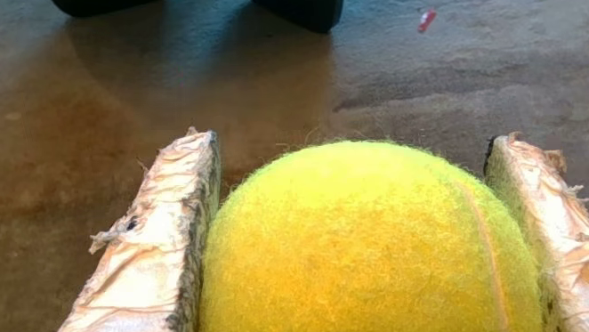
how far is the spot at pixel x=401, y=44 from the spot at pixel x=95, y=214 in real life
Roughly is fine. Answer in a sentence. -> Taking depth into account, the spot at pixel x=95, y=214 and the spot at pixel x=401, y=44 are 62 cm apart.
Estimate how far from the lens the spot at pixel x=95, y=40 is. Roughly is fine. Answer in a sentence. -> The depth of the spot at pixel x=95, y=40 is 115 cm.
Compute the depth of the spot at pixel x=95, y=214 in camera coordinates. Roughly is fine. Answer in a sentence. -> The image puts the spot at pixel x=95, y=214 at a depth of 89 cm.
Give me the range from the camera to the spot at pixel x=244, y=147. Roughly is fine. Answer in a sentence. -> In camera coordinates, the spot at pixel x=244, y=147 has a depth of 95 cm.
